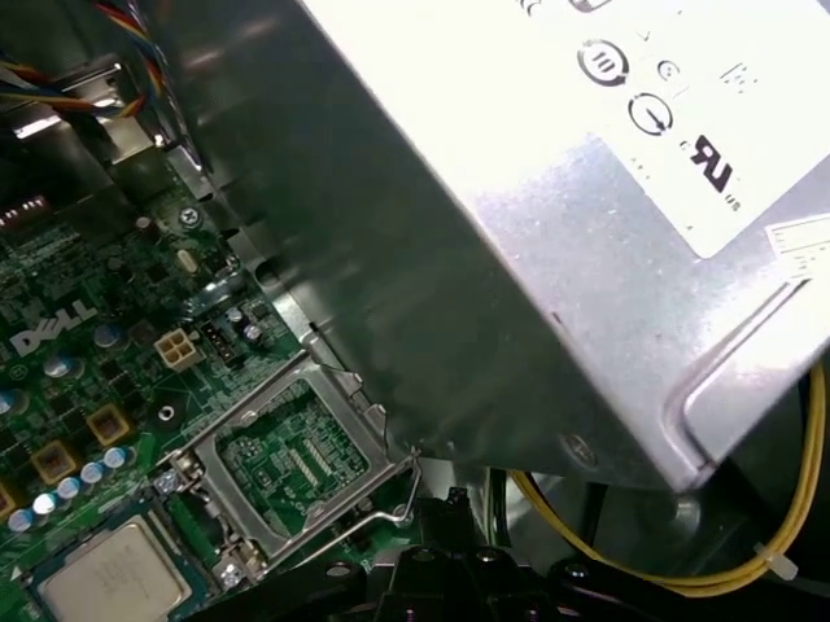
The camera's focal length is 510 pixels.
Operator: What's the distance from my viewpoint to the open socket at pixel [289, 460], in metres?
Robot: 0.177 metres
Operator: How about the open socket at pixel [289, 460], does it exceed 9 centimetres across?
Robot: Nope
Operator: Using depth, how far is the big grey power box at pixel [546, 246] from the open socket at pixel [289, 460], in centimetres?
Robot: 14.8 centimetres
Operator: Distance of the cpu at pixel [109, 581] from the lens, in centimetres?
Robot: 15.2 centimetres
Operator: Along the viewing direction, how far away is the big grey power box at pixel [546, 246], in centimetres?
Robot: 5.3 centimetres
